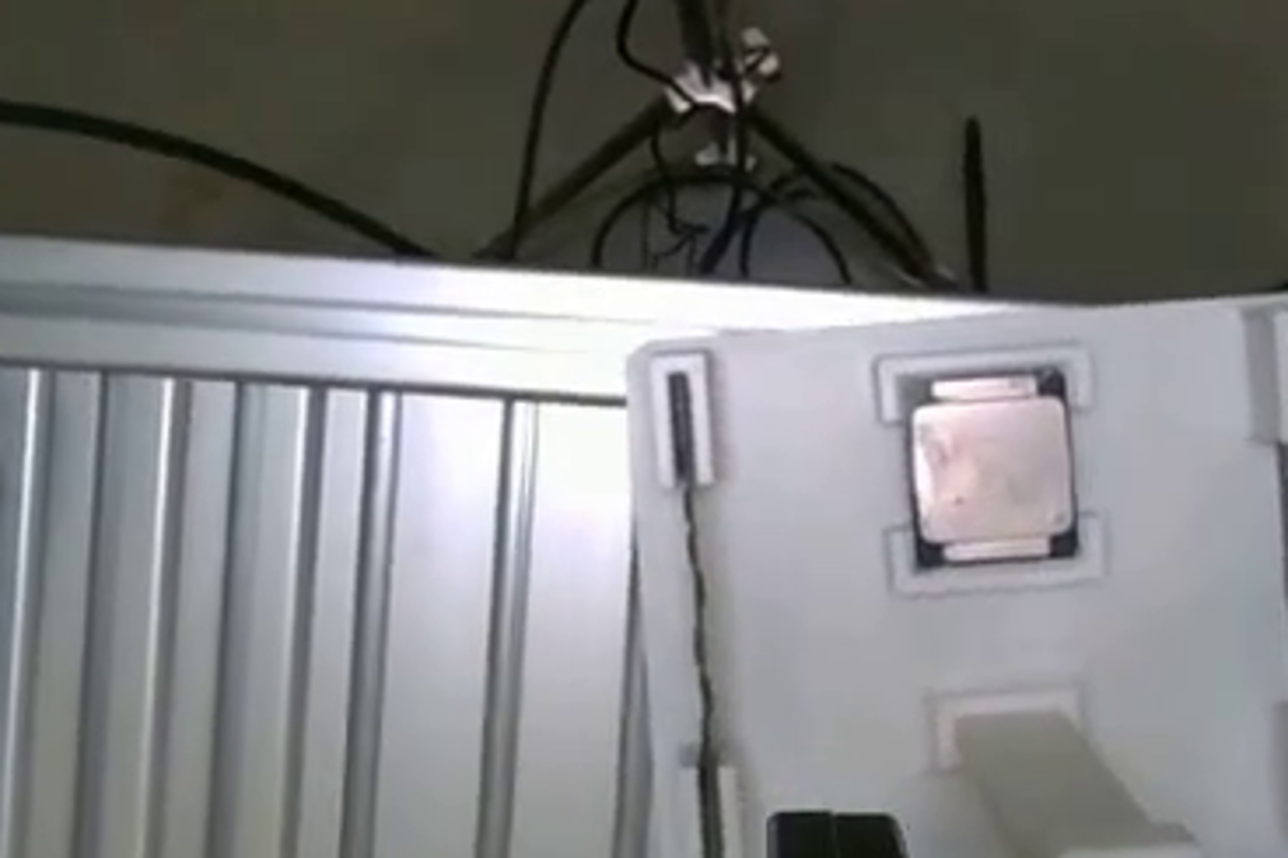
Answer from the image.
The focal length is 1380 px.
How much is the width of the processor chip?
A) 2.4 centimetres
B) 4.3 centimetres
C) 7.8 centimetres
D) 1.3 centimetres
B
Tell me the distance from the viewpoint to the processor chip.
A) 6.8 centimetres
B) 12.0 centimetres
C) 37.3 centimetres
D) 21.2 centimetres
C
